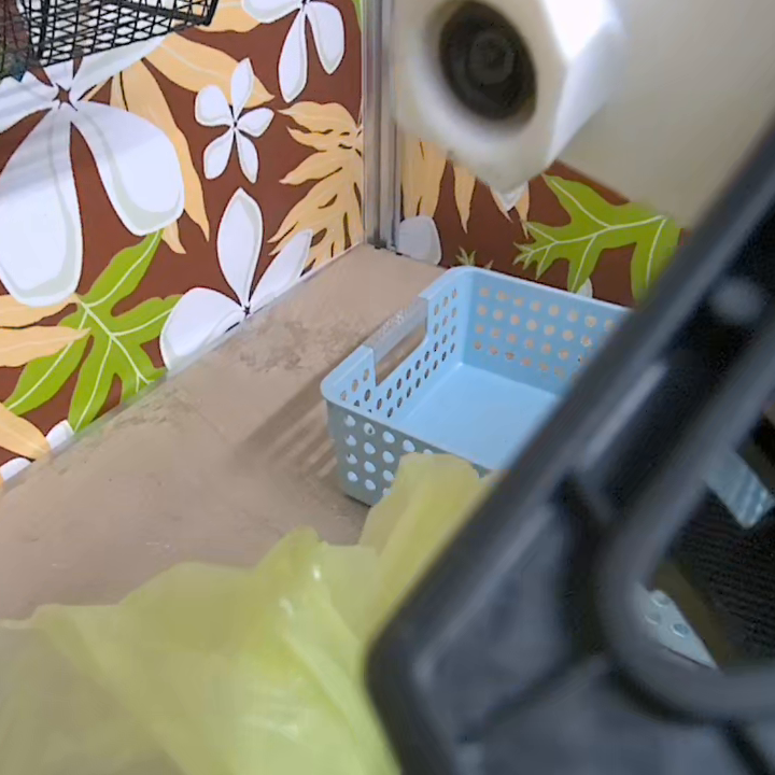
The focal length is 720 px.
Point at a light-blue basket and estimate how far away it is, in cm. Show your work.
Location: (459, 394)
Endpoints: (343, 487), (560, 291)
Span in pixels = sqrt((560 - 343)**2 + (487 - 291)**2) = 292 px
True span ~ 23.0 cm
Distance from the camera = focal length * true span / span in pixels = 720 * 23.0 / 292 = 56.7 cm
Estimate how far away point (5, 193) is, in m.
0.501
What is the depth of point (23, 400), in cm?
57.2
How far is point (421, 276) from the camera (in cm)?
77.4
